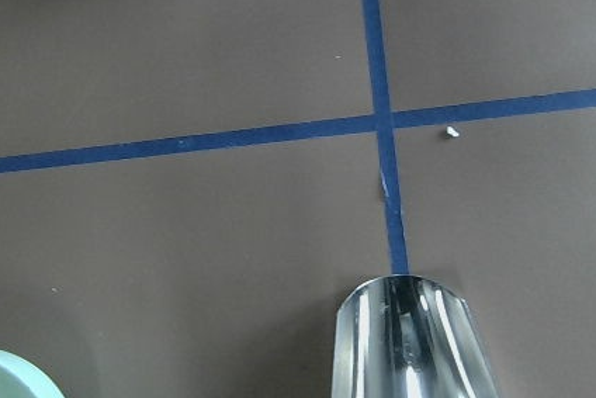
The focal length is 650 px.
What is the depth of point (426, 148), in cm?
37.8
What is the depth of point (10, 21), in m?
0.417
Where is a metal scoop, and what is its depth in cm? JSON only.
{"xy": [422, 390], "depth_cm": 34.6}
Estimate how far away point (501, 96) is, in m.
0.373
